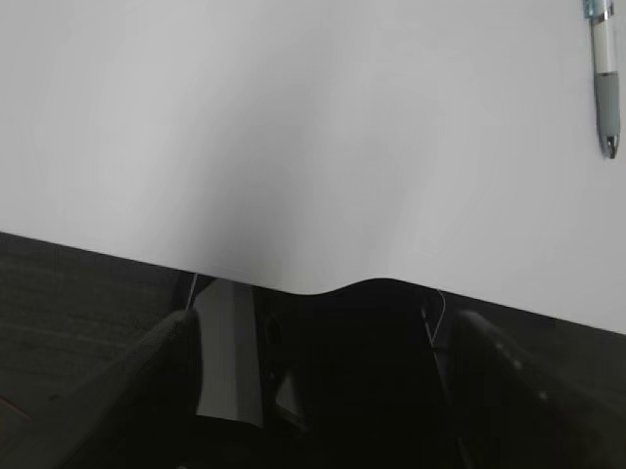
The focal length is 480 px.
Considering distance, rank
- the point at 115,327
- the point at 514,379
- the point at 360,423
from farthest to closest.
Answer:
the point at 115,327
the point at 360,423
the point at 514,379

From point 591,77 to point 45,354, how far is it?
1258 millimetres

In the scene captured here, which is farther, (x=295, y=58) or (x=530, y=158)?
(x=530, y=158)

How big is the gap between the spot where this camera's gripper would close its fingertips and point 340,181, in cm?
17.7

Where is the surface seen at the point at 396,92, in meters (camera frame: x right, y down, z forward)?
(0.049, -0.074, 0.283)

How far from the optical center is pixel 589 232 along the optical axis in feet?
1.080

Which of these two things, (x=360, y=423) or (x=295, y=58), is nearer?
(x=295, y=58)

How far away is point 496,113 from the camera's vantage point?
298mm

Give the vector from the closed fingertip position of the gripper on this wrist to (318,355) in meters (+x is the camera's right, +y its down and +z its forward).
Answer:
(0.001, 0.058, 0.194)

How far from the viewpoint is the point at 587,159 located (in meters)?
0.317

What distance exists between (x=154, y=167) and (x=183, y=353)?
0.182 meters

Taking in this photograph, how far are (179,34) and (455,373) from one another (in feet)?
0.723

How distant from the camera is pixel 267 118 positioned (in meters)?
0.273

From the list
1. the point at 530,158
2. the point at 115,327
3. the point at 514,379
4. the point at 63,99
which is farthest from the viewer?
the point at 115,327

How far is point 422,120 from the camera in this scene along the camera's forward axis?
11.41 inches

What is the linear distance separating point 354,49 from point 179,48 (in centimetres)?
9.6

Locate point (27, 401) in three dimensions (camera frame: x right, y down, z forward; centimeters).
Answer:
(-69.7, 44.9, 118.7)

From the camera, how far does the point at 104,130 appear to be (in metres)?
0.258

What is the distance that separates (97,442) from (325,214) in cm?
22.9

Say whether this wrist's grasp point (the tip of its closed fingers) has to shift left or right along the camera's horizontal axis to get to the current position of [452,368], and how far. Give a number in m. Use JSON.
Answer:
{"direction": "right", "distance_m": 0.031}

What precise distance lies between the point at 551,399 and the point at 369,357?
25.0cm

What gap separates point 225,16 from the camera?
25.8 cm

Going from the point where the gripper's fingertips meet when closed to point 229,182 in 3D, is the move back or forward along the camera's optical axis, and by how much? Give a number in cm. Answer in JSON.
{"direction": "forward", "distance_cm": 15.6}

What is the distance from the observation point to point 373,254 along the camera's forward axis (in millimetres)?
303

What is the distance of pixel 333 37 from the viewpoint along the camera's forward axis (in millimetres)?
270

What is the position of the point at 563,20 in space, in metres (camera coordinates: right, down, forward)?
(0.152, -0.120, 0.293)
